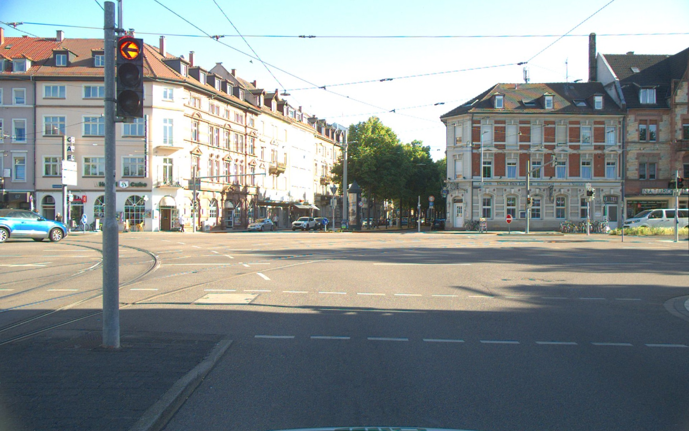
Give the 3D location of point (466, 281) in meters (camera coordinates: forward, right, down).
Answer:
(12.80, 2.56, 1.47)

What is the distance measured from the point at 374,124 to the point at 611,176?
89.1 ft

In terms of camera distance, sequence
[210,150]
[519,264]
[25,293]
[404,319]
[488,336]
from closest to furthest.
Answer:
1. [488,336]
2. [404,319]
3. [25,293]
4. [519,264]
5. [210,150]

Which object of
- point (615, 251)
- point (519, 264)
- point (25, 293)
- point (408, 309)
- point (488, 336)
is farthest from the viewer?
point (615, 251)

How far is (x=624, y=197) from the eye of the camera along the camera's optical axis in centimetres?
5807

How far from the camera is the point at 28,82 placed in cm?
5684

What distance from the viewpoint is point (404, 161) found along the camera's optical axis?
7031cm

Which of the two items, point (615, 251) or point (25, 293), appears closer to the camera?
point (25, 293)

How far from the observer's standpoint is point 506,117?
58.0m

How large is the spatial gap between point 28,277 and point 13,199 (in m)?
49.6

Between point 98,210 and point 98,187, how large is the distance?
2129mm

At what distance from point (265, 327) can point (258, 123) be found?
234ft

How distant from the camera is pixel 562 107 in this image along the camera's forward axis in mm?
58608

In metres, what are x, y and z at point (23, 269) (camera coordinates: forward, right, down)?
(14.72, -8.30, 1.38)

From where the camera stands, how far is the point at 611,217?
58.5m

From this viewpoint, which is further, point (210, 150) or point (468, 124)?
point (210, 150)

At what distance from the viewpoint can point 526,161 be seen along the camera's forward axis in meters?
52.9

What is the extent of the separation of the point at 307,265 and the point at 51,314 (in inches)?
317

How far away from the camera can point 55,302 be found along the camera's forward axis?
9.18 meters

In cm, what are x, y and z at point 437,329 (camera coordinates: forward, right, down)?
(762, 115, 147)

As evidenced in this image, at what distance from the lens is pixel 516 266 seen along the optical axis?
16.6 metres

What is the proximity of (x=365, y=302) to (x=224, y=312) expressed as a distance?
8.08 ft
